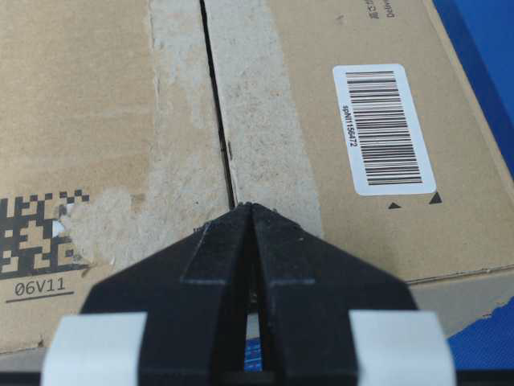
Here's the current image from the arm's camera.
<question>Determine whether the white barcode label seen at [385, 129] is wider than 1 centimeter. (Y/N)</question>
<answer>Y</answer>
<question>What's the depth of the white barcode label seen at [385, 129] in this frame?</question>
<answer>180 millimeters</answer>
